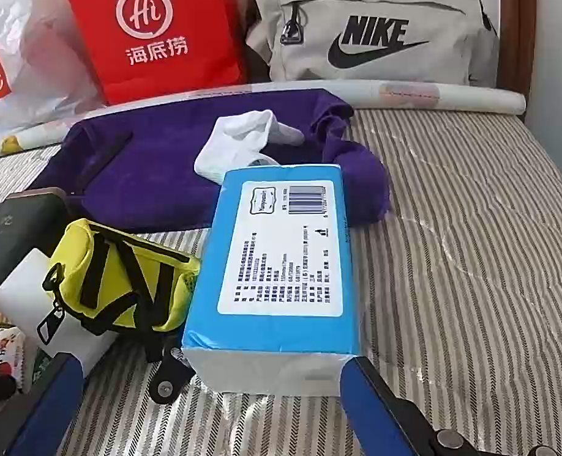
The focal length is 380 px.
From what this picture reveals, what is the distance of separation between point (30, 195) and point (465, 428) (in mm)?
393

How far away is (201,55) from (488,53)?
45.7 cm

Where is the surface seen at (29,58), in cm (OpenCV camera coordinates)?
(-36.3, -27.1, 43.6)

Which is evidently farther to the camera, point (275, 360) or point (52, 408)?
point (275, 360)

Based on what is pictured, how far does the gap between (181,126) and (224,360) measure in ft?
1.182

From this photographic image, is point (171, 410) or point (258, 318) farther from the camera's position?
point (171, 410)

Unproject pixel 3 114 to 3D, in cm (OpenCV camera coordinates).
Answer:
(-44.1, -20.2, 47.6)

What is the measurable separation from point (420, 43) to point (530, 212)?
26.3 cm

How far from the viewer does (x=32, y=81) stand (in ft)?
1.501

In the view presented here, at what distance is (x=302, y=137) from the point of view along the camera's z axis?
1.308 feet

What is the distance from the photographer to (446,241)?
299mm

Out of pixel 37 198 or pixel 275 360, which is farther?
pixel 37 198

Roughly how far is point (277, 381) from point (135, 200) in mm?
205

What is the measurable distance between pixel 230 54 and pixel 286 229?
15.18 inches

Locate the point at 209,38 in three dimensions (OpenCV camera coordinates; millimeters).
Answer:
(-91, -276, 490)

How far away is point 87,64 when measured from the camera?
21.34 inches

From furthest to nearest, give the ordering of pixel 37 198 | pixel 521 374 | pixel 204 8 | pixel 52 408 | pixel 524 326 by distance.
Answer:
pixel 204 8 > pixel 37 198 > pixel 524 326 > pixel 521 374 > pixel 52 408

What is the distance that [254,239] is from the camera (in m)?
0.226

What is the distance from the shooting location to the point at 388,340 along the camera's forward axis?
0.773ft

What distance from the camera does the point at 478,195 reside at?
0.339 meters

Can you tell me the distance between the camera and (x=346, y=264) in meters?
0.207

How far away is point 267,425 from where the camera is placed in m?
0.198

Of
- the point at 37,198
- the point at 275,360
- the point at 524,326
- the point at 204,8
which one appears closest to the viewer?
the point at 275,360
